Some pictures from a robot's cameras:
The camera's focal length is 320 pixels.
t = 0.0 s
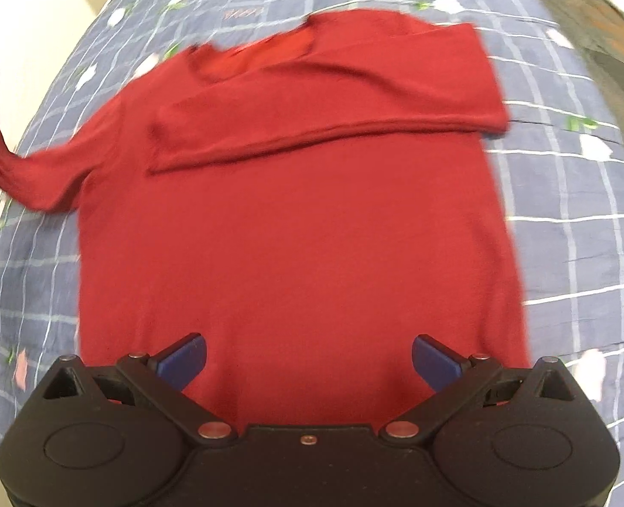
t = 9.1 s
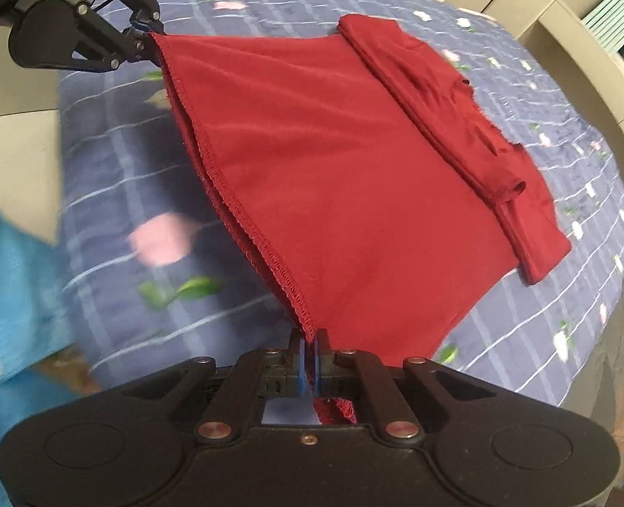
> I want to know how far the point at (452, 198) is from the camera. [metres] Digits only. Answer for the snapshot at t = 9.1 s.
0.337
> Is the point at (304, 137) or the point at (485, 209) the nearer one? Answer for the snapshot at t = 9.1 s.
point at (304, 137)
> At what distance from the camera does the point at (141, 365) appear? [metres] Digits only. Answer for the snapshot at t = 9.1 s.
0.199
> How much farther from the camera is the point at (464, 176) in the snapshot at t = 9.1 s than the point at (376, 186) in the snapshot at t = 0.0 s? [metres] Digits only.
0.123
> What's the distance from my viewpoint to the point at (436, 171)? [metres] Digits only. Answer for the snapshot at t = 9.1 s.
0.347
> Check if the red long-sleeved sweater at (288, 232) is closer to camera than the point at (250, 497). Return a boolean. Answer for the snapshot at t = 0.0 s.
false
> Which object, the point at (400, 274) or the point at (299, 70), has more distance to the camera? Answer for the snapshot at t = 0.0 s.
point at (299, 70)
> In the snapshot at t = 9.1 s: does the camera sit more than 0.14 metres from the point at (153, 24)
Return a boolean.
true
